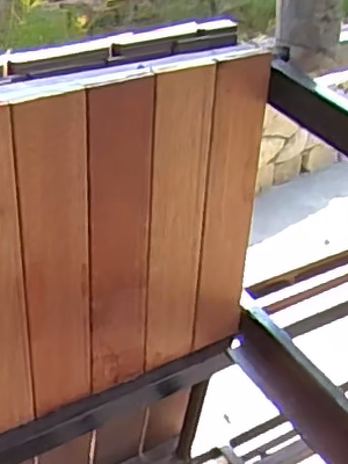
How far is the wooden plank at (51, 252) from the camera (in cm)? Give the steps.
Opposite edges: (48, 97), (55, 408)
Real size ≈ 28.4 cm
Size in pixels = √((55 - 48)² + (408 - 97)²) = 311 px
Focal length ≈ 650 px
Depth = focal length × real size / size in pixels = 650 × 28.4 / 311 = 59.4 cm
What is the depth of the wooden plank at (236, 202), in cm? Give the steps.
Opposite edges: (245, 57), (209, 343)
Real size ≈ 30.1 cm
Size in pixels = √((245 - 209)² + (343 - 57)²) = 288 px
Depth = focal length × real size / size in pixels = 650 × 30.1 / 288 = 67.9 cm
